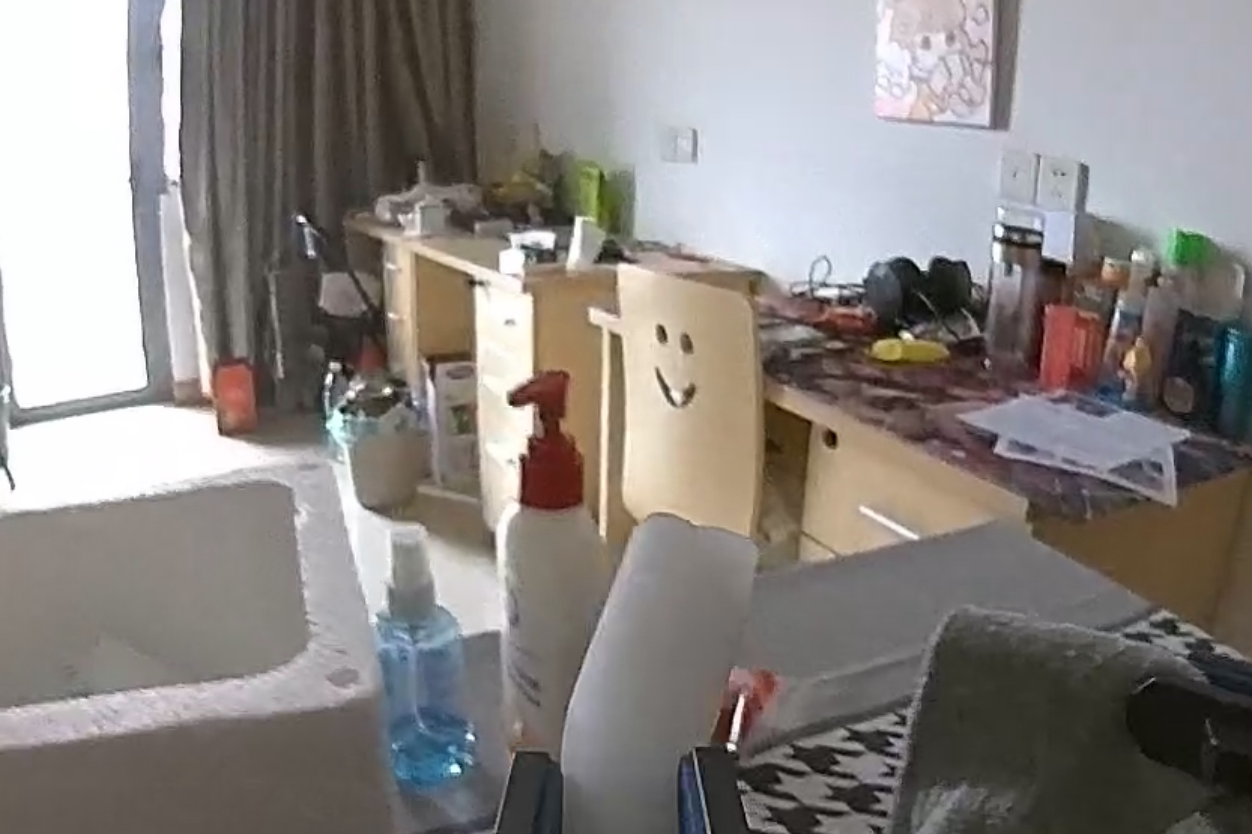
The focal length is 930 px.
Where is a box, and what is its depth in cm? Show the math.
Position in the image: (445, 377)
Opposite edges: (450, 359), (453, 490)
Span in the image = sqrt((453 - 450)**2 + (490 - 359)**2) = 131 px
Real span ~ 37.9 cm
Distance from the camera = focal length * real span / span in the image = 930 * 37.9 / 131 = 269.1 cm
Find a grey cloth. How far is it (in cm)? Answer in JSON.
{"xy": [328, 51], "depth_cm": 317.9}
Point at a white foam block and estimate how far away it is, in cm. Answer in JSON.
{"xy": [95, 756], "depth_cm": 20.2}
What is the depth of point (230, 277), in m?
3.30
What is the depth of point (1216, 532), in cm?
105.8
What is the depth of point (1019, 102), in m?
1.31
